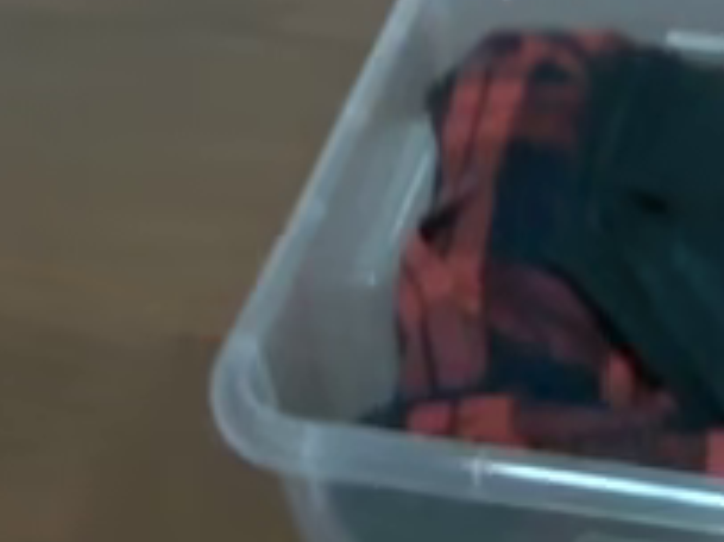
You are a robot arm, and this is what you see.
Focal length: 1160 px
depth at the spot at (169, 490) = 0.459 meters
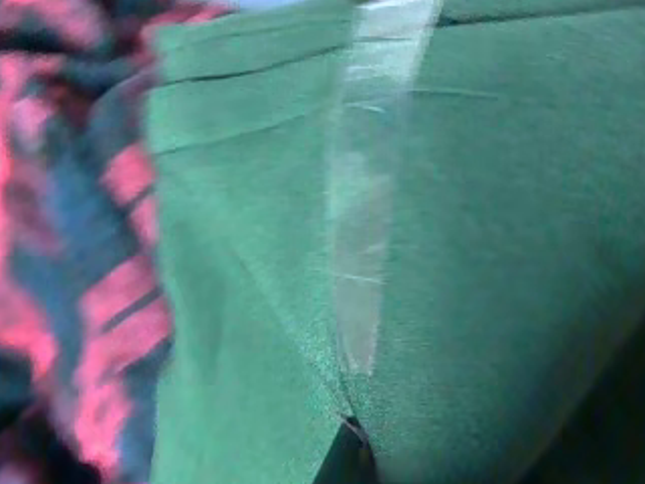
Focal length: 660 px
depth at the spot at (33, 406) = 0.274 meters
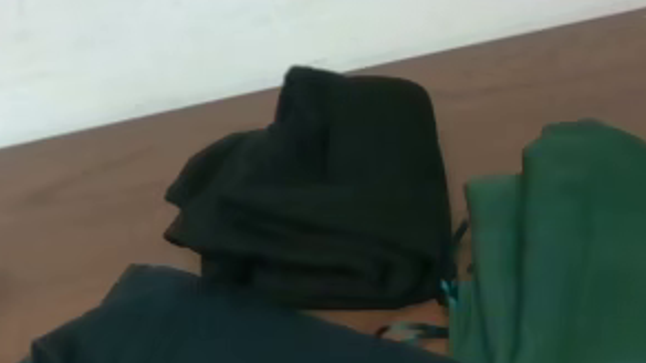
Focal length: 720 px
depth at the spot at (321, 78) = 0.441 meters
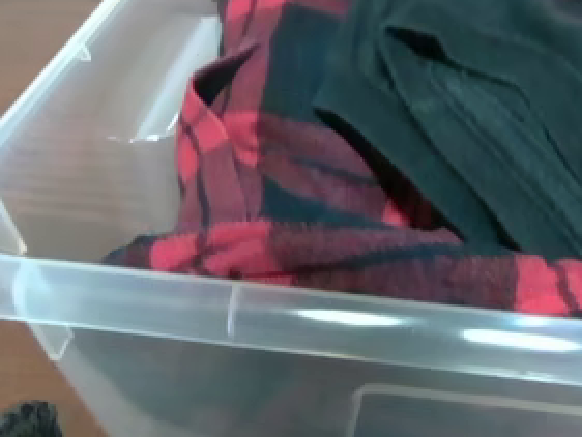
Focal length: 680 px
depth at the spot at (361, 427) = 0.179 meters
